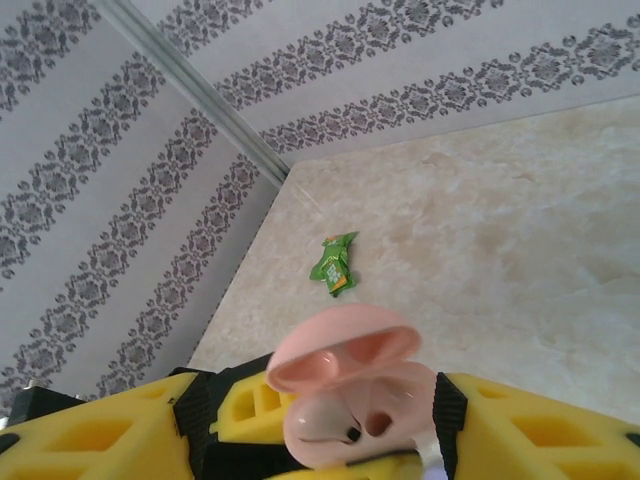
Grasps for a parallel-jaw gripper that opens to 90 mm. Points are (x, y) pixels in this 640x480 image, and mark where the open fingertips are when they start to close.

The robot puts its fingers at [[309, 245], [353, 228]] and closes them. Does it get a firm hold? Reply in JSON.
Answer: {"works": false, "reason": "slips"}

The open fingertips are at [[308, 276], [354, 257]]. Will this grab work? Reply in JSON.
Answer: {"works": true}

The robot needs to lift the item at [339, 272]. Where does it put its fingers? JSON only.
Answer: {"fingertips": [[308, 273], [355, 254]]}

